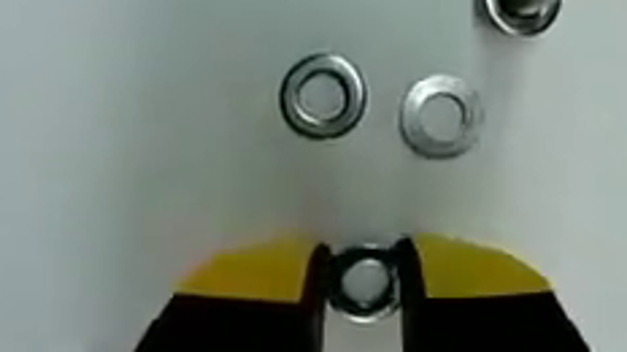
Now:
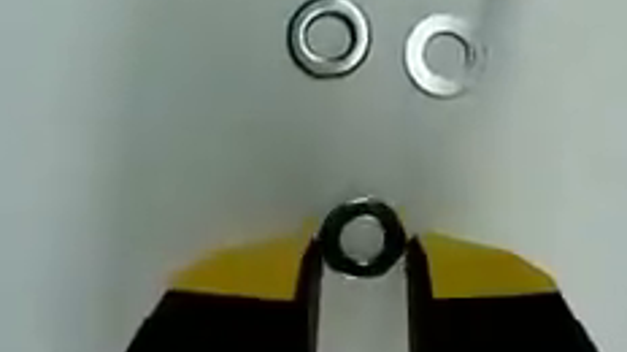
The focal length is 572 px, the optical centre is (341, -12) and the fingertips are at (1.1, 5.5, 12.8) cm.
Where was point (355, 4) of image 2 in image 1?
[350, 63]
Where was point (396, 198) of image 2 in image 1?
[395, 238]
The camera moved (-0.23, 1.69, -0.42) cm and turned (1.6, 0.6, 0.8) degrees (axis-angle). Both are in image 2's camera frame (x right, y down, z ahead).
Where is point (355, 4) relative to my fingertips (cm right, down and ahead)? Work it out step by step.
Same point in image 1: (350, 63)
Lens distortion: small
With the camera's turn undone = (350, 63) rotated by (-1.6, -0.6, -0.8) degrees = (345, 79)
Disparity in y = 79 - 4 = 75 px
Pixels from centre = 79 - (-12) = 91 px
Depth = (focal length * move down - pixels from centre * move ahead) / disparity = (572 * 1.69 - 91 * (-0.42)) / 75 = (966.68 - (-38.22)) / 75 = 1004.9 / 75 = 13.4 cm
Right of the camera = (x - centre x) * depth / focal length = (355 - 341) * 13.4 / 572 = 0.3 cm
Down from the camera = (y - centre y) * depth / focal length = (4 - (-12)) * 13.4 / 572 = 0.4 cm
Offset = (right, down, depth) - fingertips = (0.3, 0.4, 13.4) - (1.1, 5.5, 12.8) = (-0.8, -5.1, 0.6) cm
Is that point where the fingertips would close? no
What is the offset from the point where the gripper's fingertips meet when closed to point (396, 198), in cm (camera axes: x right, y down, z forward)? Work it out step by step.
Same point in image 1: (395, 238)
Lens distortion: too large to triangulate
Estimated depth: about 12.7 cm
Right of the camera: about 1.3 cm
Down from the camera: about 4.9 cm
Offset = (right, down, depth) - fingertips = (1.3, 4.9, 12.7) - (1.1, 5.5, 12.8) = (0.2, -0.6, -0.1) cm
Is that point where the fingertips would close? yes
